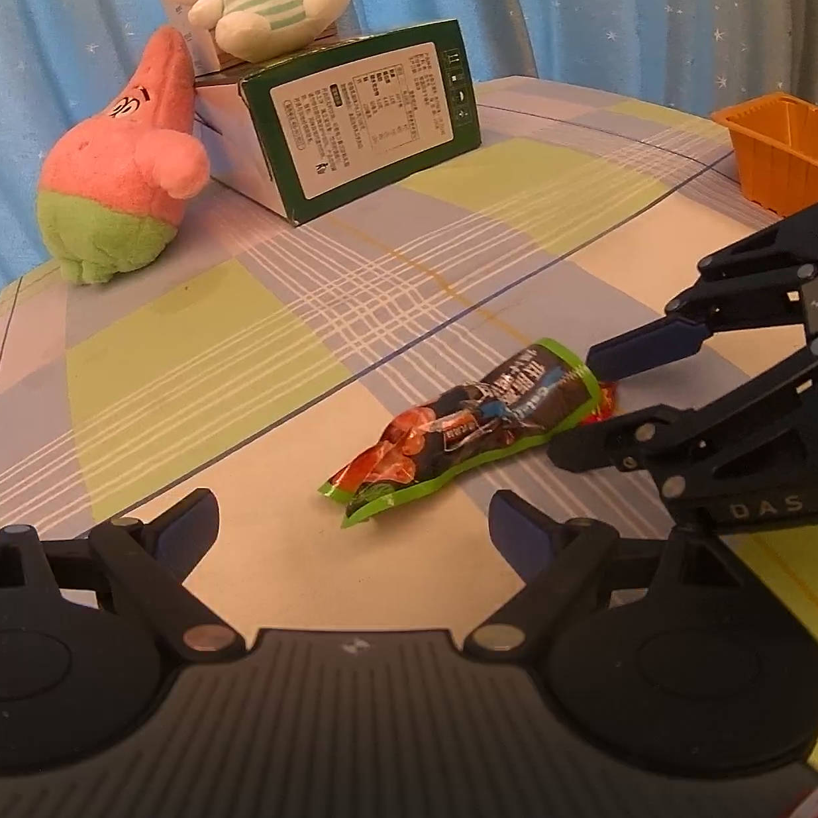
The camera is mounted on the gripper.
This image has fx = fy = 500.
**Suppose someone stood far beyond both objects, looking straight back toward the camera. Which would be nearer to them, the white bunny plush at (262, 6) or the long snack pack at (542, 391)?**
The white bunny plush.

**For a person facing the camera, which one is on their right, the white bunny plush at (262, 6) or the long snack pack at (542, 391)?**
The white bunny plush.

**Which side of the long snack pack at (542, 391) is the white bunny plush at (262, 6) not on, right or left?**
Right.

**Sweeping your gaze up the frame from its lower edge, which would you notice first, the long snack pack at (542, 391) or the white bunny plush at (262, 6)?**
The long snack pack.

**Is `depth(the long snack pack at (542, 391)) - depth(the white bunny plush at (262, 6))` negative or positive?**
Negative.

